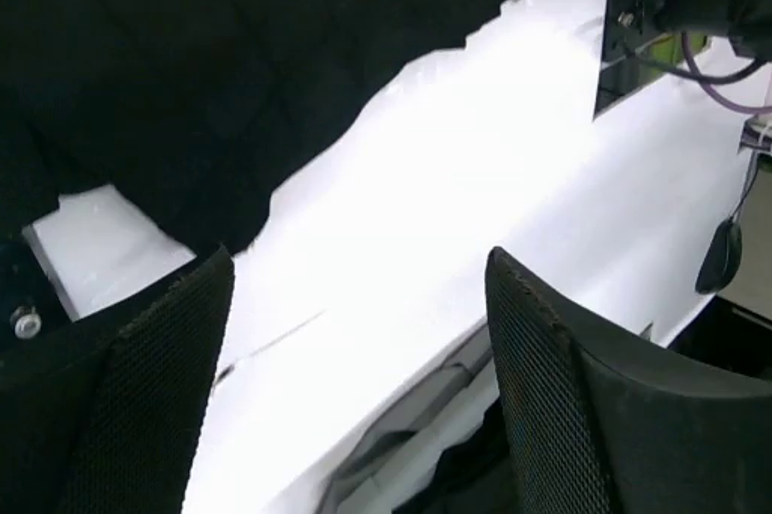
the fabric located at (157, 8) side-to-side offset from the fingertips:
0.081 metres left
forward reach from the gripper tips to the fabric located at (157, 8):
0.116 metres
